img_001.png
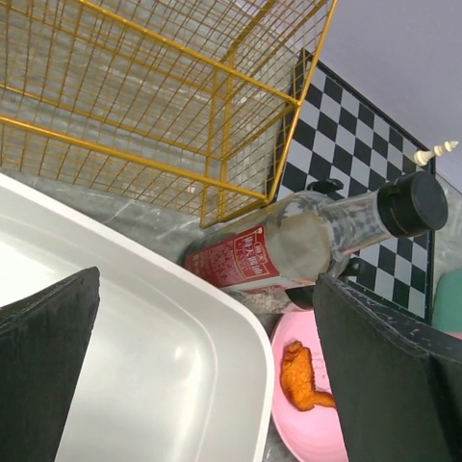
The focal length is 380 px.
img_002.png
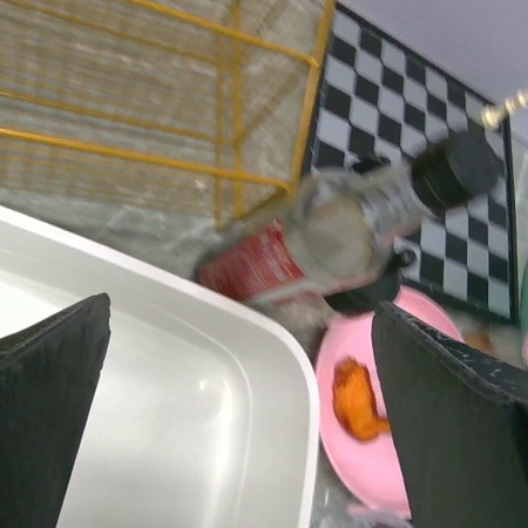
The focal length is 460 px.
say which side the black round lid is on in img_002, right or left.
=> right
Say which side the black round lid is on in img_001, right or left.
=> right
